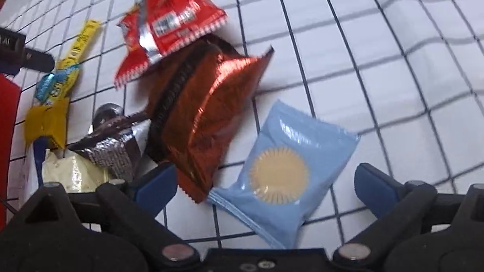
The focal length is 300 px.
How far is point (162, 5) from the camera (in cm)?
22.2
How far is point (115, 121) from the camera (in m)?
0.194
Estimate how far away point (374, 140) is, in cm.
17.9
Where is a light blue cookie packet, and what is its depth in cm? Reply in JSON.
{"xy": [324, 146], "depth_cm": 18.4}
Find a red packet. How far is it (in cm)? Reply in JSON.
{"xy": [174, 15], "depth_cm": 21.1}
